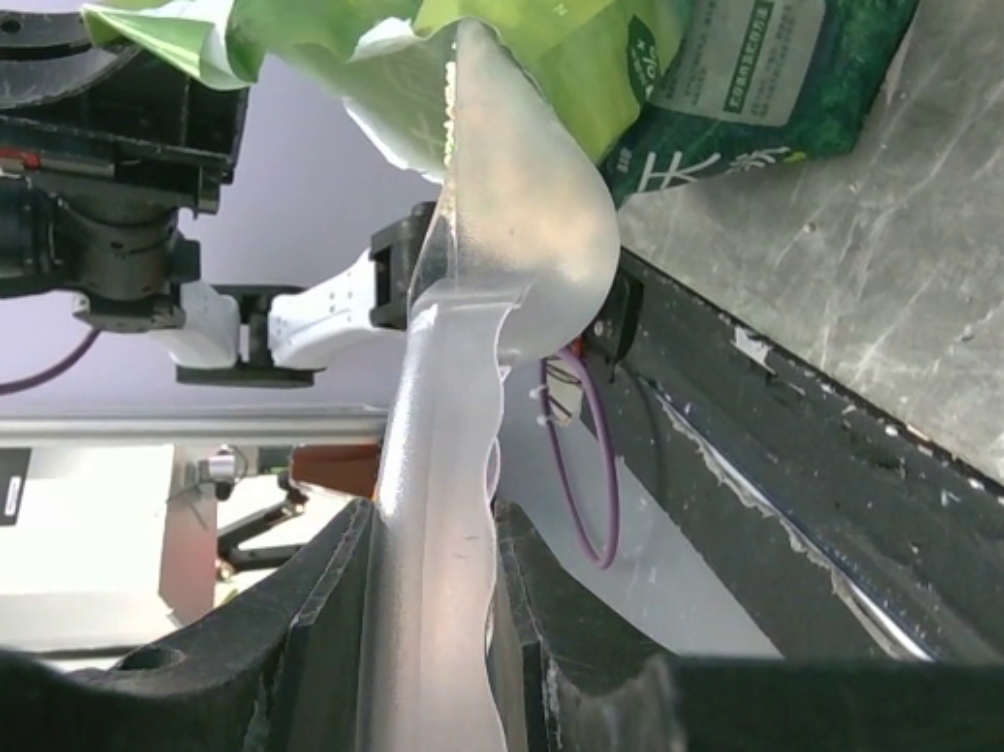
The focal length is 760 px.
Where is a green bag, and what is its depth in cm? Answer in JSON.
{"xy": [791, 41], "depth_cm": 27.4}
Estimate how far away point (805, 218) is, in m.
0.323
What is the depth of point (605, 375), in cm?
50.8
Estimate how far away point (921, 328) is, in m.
0.264
